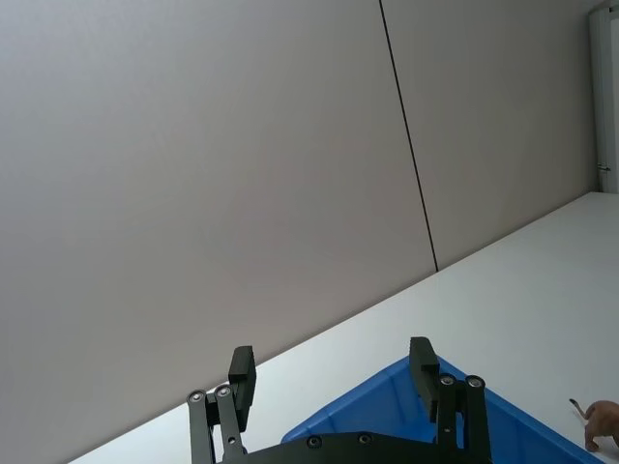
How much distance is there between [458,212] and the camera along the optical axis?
68.8 cm

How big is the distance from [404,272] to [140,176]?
444mm

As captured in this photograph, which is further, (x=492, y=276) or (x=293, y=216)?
(x=492, y=276)

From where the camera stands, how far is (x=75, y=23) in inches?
16.76

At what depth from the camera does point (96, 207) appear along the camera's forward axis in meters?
0.462

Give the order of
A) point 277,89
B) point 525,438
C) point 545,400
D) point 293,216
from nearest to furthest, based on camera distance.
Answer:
point 525,438, point 545,400, point 277,89, point 293,216

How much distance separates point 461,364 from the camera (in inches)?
18.09

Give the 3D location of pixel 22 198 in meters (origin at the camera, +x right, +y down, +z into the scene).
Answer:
(-0.330, -0.031, 0.431)

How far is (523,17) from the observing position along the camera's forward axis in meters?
0.664

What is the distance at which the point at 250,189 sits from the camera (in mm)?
533

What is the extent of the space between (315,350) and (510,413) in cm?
30.9

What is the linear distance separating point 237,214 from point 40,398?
0.336 meters

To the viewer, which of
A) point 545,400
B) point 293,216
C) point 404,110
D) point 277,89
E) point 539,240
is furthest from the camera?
point 539,240

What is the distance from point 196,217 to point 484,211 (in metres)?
0.517

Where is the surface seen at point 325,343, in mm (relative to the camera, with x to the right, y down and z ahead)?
(22, 179, 581)

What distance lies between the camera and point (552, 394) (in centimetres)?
38.5

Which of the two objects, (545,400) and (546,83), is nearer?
(545,400)

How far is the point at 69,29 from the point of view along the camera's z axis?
42.4 cm

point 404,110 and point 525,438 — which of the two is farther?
point 404,110

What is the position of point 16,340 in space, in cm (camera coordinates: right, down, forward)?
(-35.1, 13.7, 45.0)

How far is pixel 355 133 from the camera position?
0.582m

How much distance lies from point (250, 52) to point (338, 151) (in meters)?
0.185

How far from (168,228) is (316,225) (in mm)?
212
